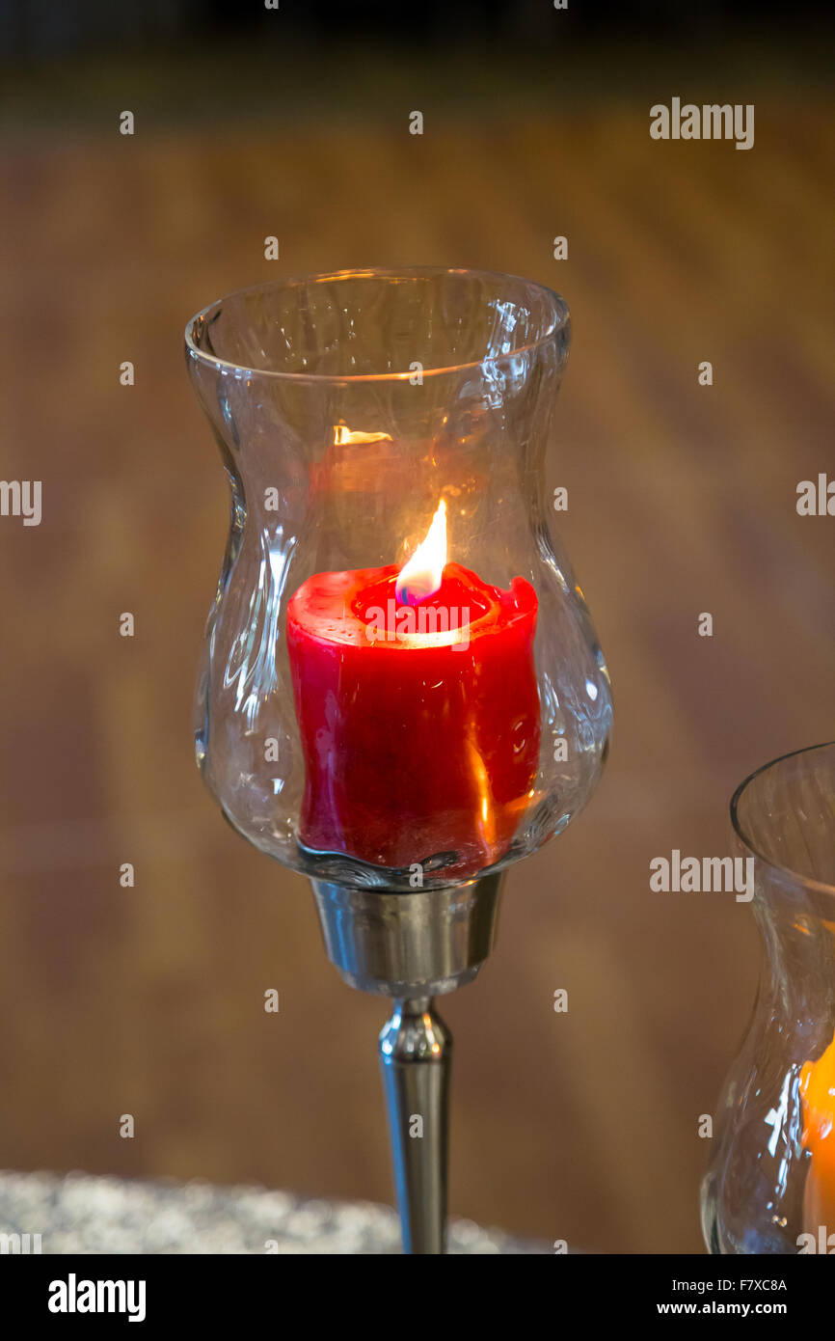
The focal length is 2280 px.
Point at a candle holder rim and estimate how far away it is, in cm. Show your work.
Location: (378, 274)
Opposite edges: (185, 338), (569, 312)
Size in pixels = √((569 - 185)² + (338 - 312)²) = 385 px
Physical size ≈ 7.7 cm
Depth = focal length · physical size / size in pixels = 2280 · 7.7 / 385 = 45.6 cm
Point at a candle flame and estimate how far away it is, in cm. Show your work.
Location: (425, 563)
Opposite edges: (408, 604), (445, 503)
Size in pixels = √((445 - 408)² + (604 - 503)²) = 108 px
Physical size ≈ 2.1 cm
Depth = focal length · physical size / size in pixels = 2280 · 2.1 / 108 = 44.3 cm
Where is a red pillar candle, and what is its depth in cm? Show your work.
Location: (416, 711)
Opposite edges: (429, 872), (440, 507)
Size in pixels = √((440 - 429)² + (872 - 507)²) = 365 px
Physical size ≈ 7.1 cm
Depth = focal length · physical size / size in pixels = 2280 · 7.1 / 365 = 44.4 cm
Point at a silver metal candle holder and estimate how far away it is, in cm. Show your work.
Location: (415, 1027)
Opposite edges: (406, 893), (422, 1252)
Size in pixels = √((422 - 406)² + (1252 - 893)²) = 359 px
Physical size ≈ 7.5 cm
Depth = focal length · physical size / size in pixels = 2280 · 7.5 / 359 = 47.6 cm
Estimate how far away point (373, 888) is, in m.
0.46
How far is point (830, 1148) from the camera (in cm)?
41.0
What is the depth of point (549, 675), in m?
0.47
